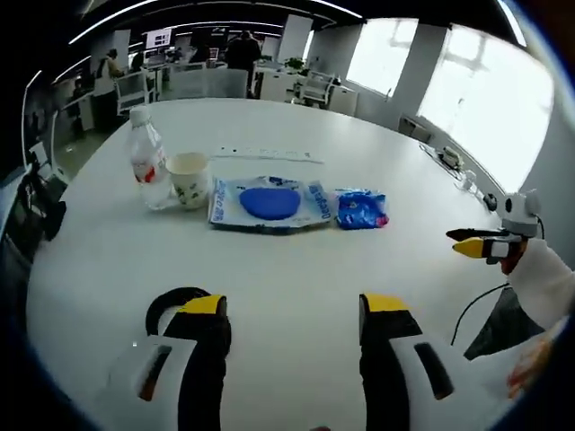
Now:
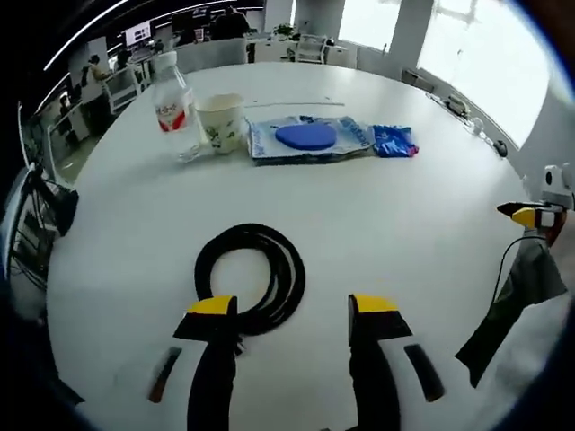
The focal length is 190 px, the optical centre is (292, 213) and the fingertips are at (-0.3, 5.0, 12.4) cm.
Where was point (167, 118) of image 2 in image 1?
[139, 172]
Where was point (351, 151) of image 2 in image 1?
[310, 224]
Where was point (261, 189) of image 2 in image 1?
[213, 255]
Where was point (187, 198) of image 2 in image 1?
[150, 249]
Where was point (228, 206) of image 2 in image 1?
[182, 265]
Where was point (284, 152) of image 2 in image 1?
[241, 219]
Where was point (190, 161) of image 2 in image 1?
[159, 209]
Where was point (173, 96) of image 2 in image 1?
[145, 152]
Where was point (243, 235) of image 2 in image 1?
[190, 295]
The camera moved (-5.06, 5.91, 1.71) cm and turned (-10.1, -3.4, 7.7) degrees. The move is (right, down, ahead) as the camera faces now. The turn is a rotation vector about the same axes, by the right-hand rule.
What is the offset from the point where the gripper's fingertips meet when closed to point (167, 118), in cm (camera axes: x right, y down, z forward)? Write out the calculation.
In image 1: (139, 172)
Lens distortion: too large to triangulate
Estimated depth ~ 18.9 cm
Right of the camera ~ -16.7 cm
Down from the camera ~ -12.6 cm
From the fingertips = (right, down, depth) - fingertips = (-16.7, -12.6, 18.9) - (-0.3, 5.0, 12.4) = (-16.4, -17.6, 6.5) cm
Between the fingers? no
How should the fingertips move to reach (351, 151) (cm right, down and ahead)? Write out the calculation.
In image 1: (310, 224)
Lens distortion: too large to triangulate
Estimated depth ~ 28.6 cm
Right of the camera ~ 9.5 cm
Down from the camera ~ -10.1 cm
From the fingertips = (right, down, depth) - fingertips = (9.5, -10.1, 28.6) - (-0.3, 5.0, 12.4) = (9.8, -15.1, 16.2) cm
Between the fingers? no
